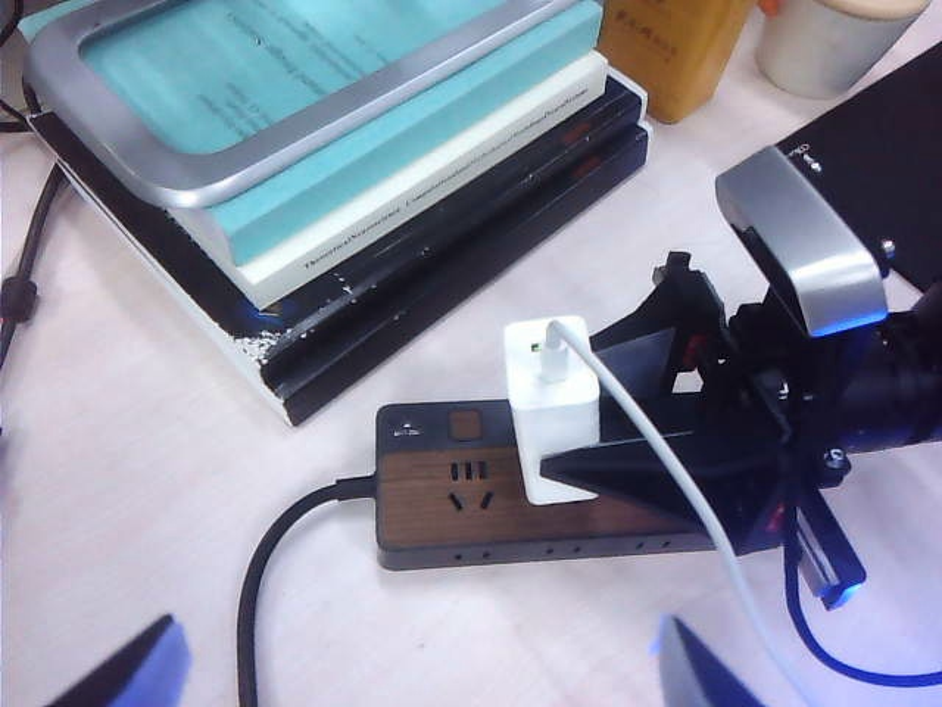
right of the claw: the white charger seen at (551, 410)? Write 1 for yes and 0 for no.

1

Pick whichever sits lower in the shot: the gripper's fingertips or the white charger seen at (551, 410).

the gripper's fingertips

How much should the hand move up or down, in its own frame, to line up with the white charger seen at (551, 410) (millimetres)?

down by 52

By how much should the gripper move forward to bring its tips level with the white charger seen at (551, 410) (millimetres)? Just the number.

133

